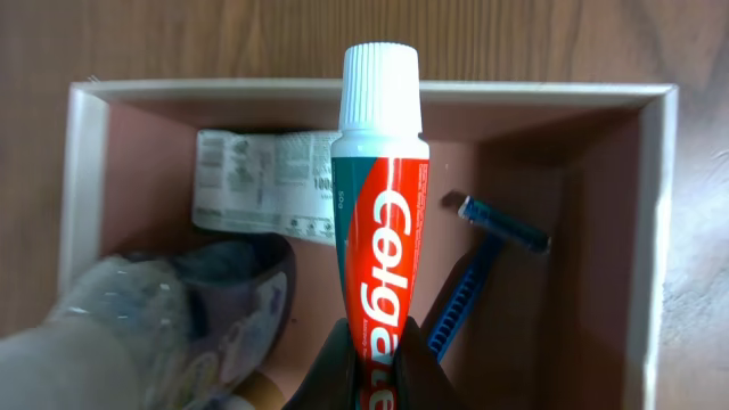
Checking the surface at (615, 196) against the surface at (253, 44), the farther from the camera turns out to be the surface at (253, 44).
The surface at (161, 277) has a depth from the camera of 122 mm.
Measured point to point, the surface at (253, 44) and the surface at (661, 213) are 219 mm apart.
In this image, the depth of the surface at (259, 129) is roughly 194 mm.
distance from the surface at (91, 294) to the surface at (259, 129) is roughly 108 mm
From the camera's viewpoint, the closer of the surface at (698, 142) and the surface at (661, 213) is the surface at (661, 213).
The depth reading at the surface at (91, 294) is 116 mm.
